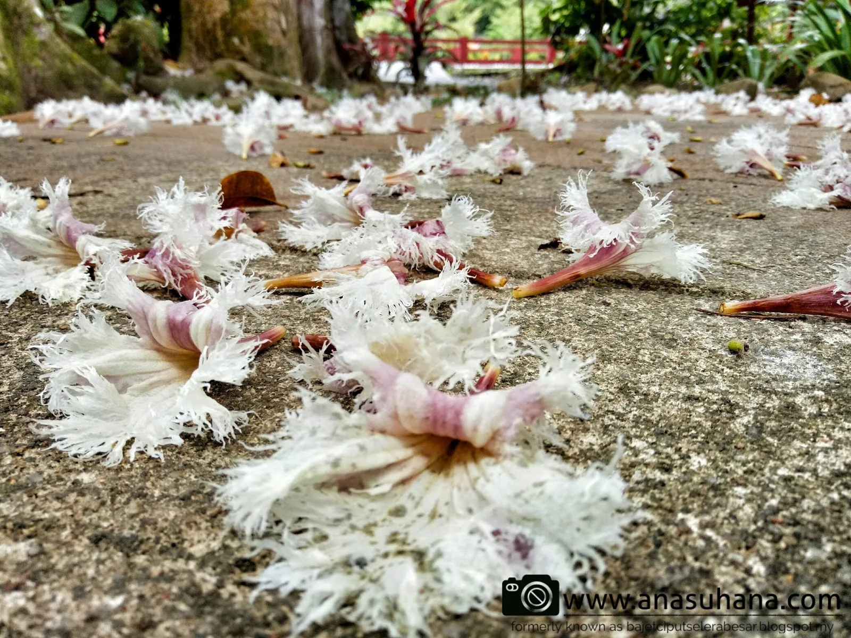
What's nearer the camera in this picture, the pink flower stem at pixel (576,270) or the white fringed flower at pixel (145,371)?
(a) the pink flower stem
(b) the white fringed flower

b

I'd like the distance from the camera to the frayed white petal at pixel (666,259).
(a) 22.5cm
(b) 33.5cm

a

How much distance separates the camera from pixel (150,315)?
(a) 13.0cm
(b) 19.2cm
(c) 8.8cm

b

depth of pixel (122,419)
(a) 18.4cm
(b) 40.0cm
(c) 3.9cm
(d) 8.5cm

a

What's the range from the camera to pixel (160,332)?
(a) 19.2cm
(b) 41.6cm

a

